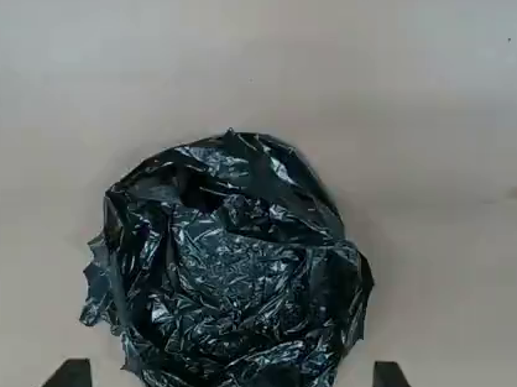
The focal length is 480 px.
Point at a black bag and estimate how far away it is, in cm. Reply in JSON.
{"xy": [229, 283], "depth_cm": 61.3}
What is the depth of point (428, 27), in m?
0.537
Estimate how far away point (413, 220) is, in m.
0.603
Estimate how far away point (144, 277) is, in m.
0.583
